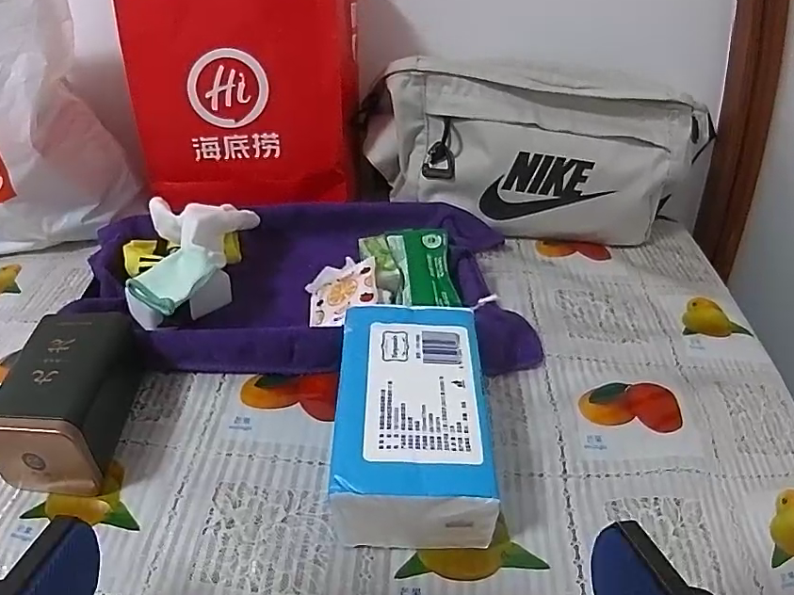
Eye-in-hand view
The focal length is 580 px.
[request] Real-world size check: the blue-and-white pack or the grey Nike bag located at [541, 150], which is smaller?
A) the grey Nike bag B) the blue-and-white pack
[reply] B
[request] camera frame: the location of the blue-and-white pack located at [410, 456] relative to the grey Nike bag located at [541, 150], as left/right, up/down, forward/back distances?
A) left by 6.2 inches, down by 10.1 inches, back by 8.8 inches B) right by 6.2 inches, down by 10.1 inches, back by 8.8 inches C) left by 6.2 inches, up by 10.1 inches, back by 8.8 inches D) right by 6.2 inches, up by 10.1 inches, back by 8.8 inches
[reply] A
